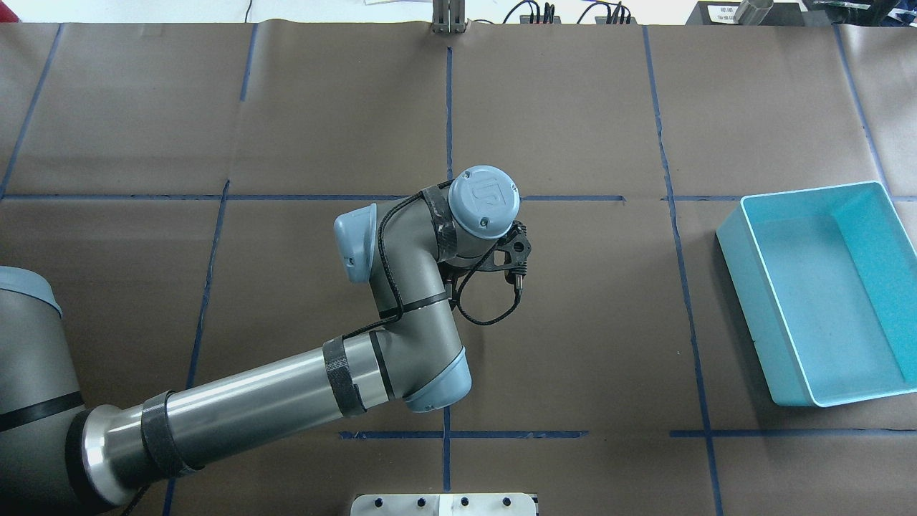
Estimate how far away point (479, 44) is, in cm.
102.4
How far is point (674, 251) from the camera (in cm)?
86.3
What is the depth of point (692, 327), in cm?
82.0
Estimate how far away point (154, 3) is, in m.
1.195
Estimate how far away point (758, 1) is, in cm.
107.7
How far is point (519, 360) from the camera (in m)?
0.796
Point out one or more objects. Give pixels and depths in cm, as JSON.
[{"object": "white pedestal column base", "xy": [486, 504], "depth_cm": 71.0}, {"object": "black power strip", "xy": [620, 16], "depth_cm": 112.8}, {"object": "blue tape strip crosswise", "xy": [3, 197], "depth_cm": 89.0}, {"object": "silver metal cylinder weight", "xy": [751, 12], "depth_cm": 107.8}, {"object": "aluminium frame post", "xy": [448, 16], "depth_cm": 98.8}]
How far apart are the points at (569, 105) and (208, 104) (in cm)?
70.1
